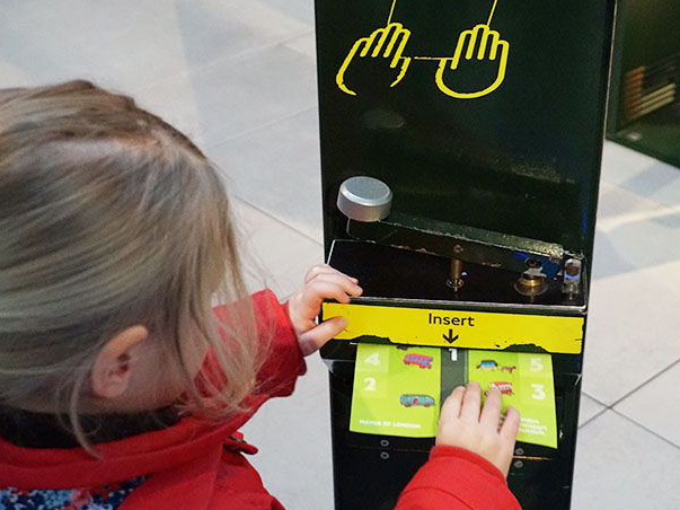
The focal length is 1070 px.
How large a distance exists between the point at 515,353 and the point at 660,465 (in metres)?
1.04

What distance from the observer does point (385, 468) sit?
1.30 m

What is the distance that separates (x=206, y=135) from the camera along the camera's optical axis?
3.12m

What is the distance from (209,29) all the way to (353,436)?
270 centimetres

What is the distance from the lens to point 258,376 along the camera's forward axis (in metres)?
1.23

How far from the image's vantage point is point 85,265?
0.85m

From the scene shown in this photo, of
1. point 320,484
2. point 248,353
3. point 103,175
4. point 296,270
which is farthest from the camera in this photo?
point 296,270

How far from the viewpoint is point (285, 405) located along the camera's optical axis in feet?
7.28

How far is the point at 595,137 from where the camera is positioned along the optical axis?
1.10 metres

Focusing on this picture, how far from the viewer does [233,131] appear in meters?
3.14

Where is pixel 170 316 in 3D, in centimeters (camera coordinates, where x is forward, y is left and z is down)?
(91, 14, 5)

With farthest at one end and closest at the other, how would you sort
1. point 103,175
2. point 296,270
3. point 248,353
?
point 296,270
point 248,353
point 103,175

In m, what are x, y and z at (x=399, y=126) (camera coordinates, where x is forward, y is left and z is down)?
(1.14, -0.06, -0.14)

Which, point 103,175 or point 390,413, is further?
point 390,413

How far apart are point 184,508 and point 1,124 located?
366 mm

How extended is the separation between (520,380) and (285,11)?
9.48ft

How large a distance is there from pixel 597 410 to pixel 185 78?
6.01ft

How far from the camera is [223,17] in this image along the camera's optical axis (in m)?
3.77

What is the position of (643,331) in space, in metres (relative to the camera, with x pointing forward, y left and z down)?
(2.36, -0.66, 0.17)

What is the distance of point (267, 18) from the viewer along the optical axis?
3.75m

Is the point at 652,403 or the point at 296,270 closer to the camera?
the point at 652,403

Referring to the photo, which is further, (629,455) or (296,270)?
(296,270)

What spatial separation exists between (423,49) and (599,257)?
5.20ft
